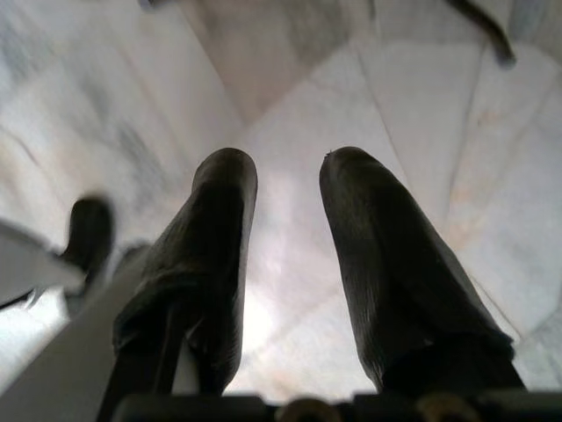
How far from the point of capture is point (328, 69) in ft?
2.041

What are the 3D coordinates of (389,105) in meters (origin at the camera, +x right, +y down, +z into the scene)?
(0.196, -0.176, 0.627)

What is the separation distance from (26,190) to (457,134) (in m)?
0.765

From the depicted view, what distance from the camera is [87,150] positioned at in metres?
0.616

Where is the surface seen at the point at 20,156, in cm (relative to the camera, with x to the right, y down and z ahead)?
(-44.4, -8.4, 61.4)

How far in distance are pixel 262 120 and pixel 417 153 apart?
0.282 m

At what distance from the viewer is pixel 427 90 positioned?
0.628m

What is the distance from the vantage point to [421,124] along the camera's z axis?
63.1cm

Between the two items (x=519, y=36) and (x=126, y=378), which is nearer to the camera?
(x=126, y=378)

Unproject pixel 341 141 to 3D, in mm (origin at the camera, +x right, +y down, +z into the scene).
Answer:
(111, -114, 628)

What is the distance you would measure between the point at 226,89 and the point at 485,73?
1.513 ft

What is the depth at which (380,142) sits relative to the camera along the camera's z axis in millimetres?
631

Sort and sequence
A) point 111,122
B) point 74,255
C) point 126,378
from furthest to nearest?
point 111,122 > point 74,255 > point 126,378

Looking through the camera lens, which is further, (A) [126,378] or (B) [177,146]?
(B) [177,146]

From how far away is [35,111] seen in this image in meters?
0.609

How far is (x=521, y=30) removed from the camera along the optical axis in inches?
24.64

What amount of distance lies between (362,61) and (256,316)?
494 mm

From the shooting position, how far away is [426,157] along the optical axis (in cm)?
63.6

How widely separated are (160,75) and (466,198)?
58.7cm

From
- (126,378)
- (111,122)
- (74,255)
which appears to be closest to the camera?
(126,378)

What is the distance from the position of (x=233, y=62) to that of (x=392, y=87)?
282 millimetres

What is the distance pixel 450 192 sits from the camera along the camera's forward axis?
64.3 centimetres
